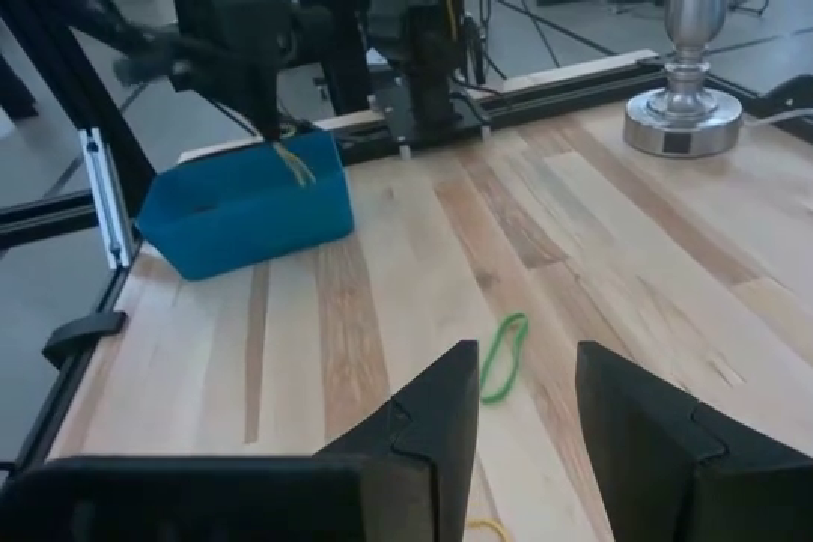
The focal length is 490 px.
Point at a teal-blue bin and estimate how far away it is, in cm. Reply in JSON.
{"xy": [231, 216], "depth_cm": 43.2}
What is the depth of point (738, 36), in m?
3.426
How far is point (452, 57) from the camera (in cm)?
57.6
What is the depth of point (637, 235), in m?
0.438
